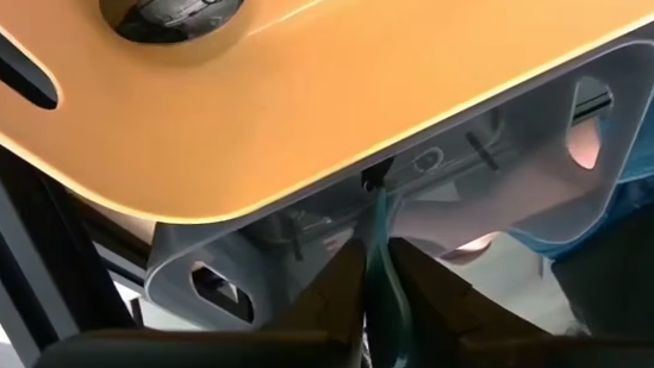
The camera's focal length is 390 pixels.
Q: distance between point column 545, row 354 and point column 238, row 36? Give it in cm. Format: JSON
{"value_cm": 14.9}
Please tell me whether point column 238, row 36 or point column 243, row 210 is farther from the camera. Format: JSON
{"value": "point column 238, row 36"}
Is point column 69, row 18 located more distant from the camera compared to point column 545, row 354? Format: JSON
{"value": true}
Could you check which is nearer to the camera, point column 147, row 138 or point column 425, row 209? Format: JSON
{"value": "point column 147, row 138"}
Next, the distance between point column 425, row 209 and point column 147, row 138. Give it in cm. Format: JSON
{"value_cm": 19.3}
